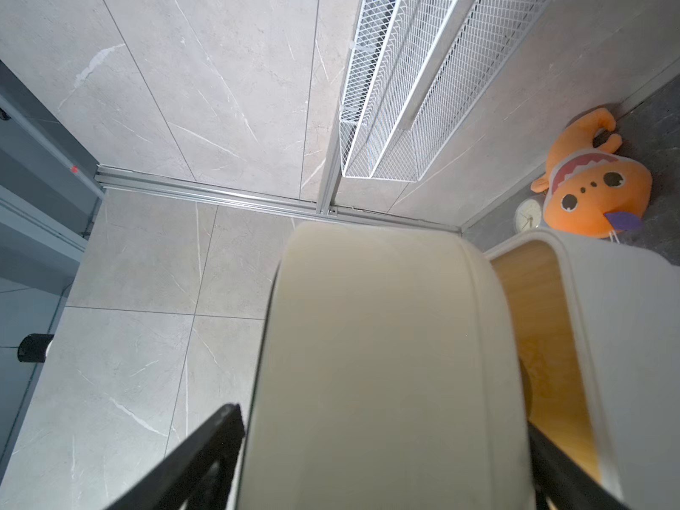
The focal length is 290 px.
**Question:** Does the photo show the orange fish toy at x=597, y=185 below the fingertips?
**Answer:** no

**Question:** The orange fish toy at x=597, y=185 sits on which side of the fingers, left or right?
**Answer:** right

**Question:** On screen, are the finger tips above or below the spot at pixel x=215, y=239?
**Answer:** below

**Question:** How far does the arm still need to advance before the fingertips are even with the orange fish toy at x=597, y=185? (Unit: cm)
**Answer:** 31.9

